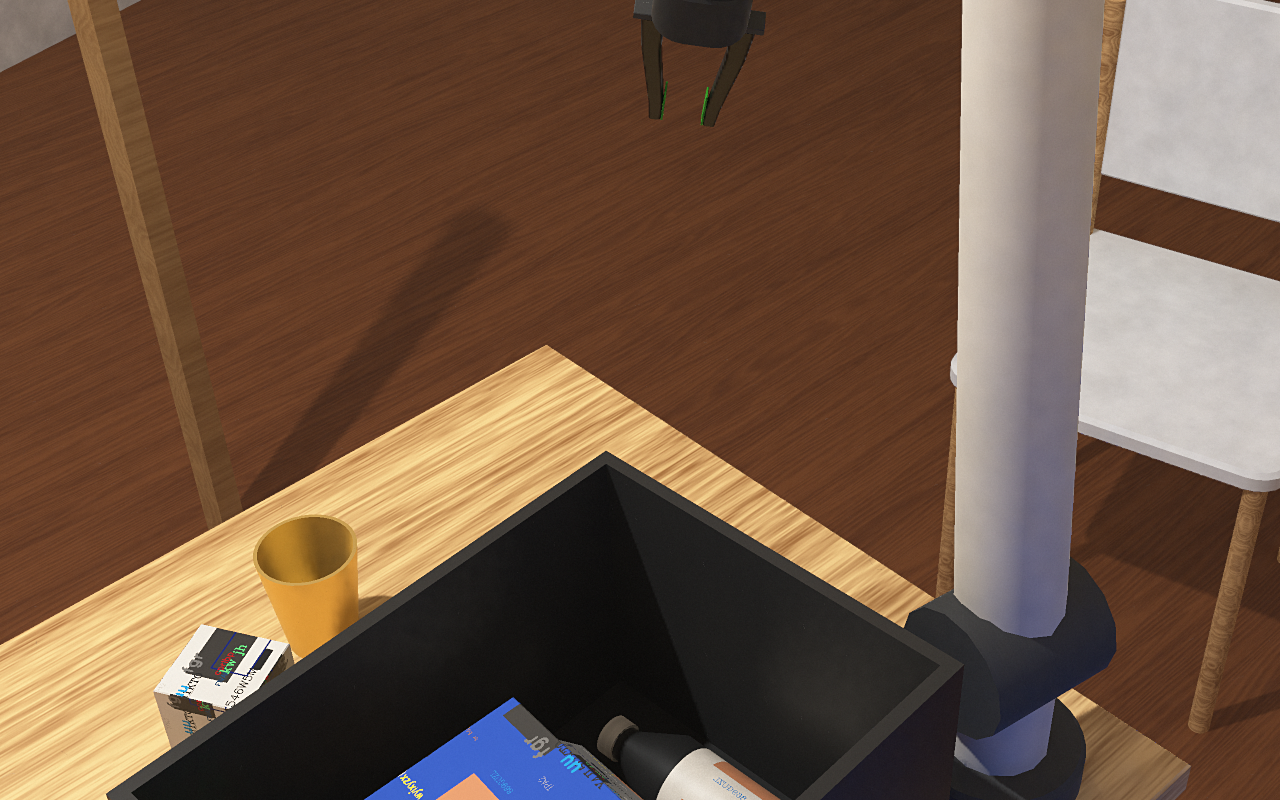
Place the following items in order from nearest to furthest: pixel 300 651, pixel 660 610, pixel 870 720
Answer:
pixel 870 720 < pixel 660 610 < pixel 300 651

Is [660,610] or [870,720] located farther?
[660,610]

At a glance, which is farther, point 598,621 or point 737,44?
point 598,621

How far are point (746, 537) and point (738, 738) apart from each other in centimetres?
19.1

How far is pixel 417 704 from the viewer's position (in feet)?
3.685

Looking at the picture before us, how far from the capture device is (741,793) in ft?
3.727

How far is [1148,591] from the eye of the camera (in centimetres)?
251.3

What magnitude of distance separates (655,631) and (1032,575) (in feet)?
0.956

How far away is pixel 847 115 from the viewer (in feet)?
12.043

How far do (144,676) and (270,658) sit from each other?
226 mm

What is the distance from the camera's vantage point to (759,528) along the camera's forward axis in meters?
1.434

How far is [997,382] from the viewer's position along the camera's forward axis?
3.255 ft

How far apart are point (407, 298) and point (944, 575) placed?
4.083ft

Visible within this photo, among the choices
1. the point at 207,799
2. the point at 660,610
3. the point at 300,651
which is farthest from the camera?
the point at 300,651

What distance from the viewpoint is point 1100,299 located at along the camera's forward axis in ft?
7.574

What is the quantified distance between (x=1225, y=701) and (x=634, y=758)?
1.425m

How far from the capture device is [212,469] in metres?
2.544

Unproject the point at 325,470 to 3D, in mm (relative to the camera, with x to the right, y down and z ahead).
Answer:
(-280, 63, 1516)

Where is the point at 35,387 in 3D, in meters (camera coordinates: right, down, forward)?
(-1.071, -0.022, 3.018)

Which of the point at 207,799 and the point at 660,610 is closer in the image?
the point at 207,799

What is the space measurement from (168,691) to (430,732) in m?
0.176

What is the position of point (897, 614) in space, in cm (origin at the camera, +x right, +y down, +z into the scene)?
(20.4, 17.0, 134.8)

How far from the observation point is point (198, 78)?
3.929m
